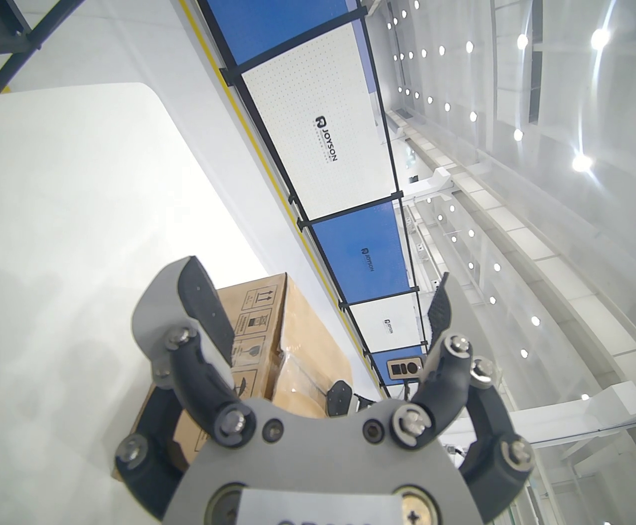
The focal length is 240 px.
<question>what depth is the point at x=114, y=55 at
Report lengths in meters. Roughly is fine. Reply in plain English.</question>
<answer>That's 1.0 m.</answer>
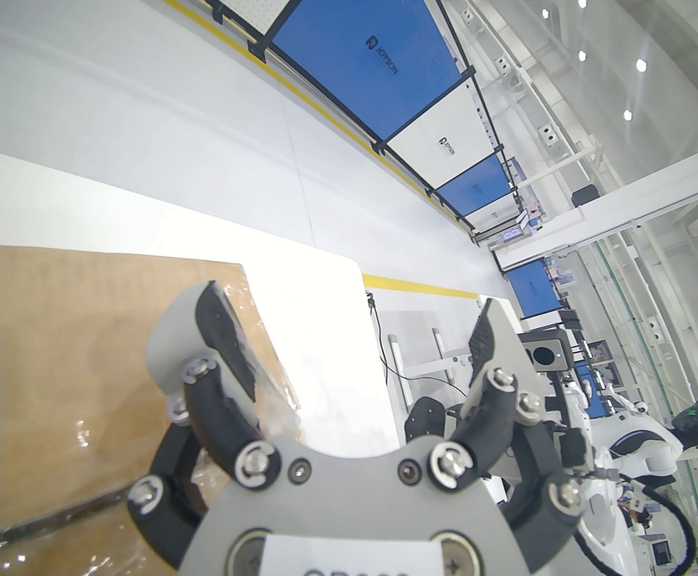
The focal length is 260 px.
<question>what depth is the point at x=506, y=15 at
Report lengths in meters. Roughly is fine. Reply in plain English.</question>
<answer>That's 4.6 m.</answer>
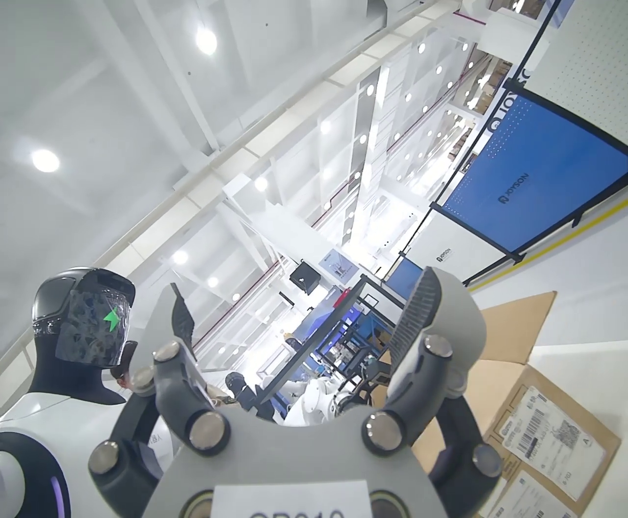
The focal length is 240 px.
<question>what depth is the point at x=95, y=310 at
Report lengths in meters. Roughly is fine. Reply in plain English.</question>
<answer>That's 0.4 m.</answer>
